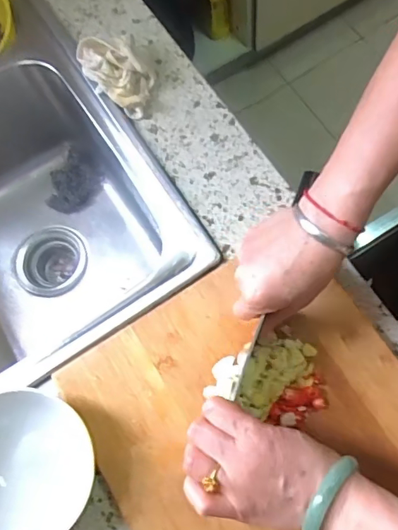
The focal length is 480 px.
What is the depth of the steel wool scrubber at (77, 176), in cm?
78.1
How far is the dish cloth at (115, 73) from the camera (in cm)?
58.7
